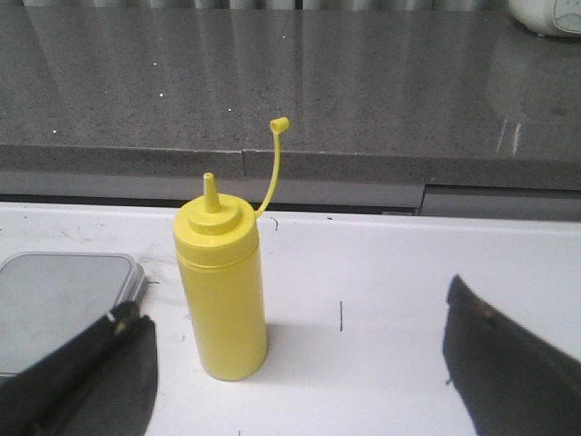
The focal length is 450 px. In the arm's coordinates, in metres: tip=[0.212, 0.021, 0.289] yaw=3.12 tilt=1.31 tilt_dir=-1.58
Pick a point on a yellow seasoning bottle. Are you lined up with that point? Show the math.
Yellow seasoning bottle: pixel (214, 226)
Spot straight below the gripper: below the image
Offset right in the image ≈ -0.059 m
Offset up in the image ≈ 0.164 m
Image right, in the arm's axes = (cos(yaw), sin(yaw)) = (cos(3.12), sin(3.12)) = (-1.000, 0.022)
Image up, in the arm's axes = (-sin(yaw), cos(yaw)) = (-0.022, -1.000)
Move = offset right × image right + offset up × image up = -0.059 × (-1.000, 0.022) + 0.164 × (-0.022, -1.000) = (0.055, -0.165) m
Target = tip + move = (0.212, 0.021) + (0.055, -0.165) = (0.267, -0.144) m
Distance to move = √(0.055² + (-0.165)²) = 0.174 m
Lined up (within 0.02 m)? 0.174 ≥ 0.02, so no
